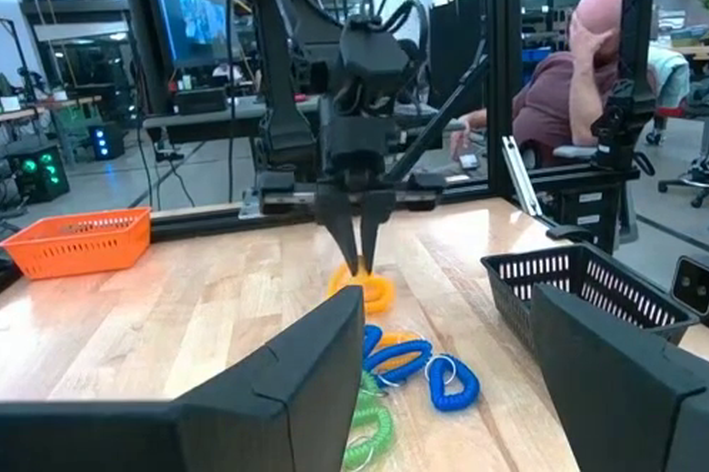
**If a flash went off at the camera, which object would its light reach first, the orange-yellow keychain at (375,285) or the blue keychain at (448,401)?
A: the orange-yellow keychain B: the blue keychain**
B

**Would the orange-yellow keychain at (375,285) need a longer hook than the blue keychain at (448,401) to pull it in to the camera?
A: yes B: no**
A

